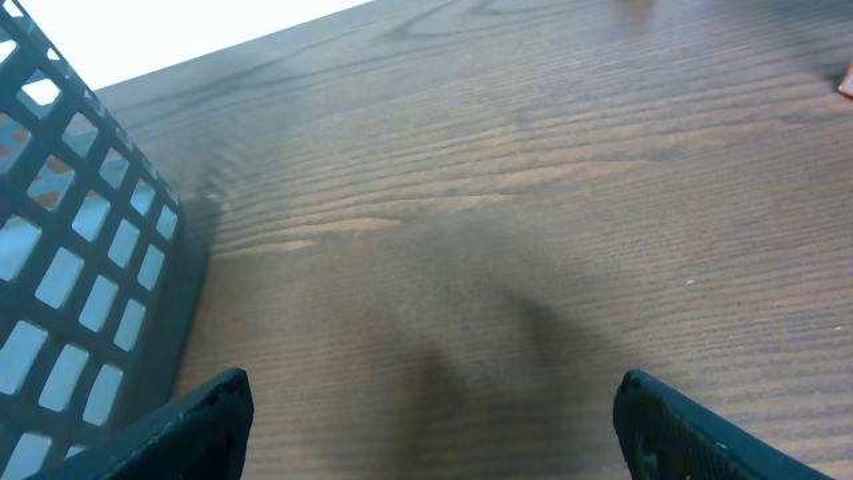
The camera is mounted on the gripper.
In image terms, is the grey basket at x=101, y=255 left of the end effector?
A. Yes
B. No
A
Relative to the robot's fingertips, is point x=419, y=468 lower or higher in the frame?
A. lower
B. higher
A
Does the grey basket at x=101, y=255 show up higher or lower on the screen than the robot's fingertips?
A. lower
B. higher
B
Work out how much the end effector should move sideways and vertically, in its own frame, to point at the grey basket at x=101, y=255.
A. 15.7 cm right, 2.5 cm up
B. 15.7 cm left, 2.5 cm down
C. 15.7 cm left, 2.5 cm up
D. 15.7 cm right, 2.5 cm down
B
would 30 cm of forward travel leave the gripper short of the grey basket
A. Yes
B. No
B
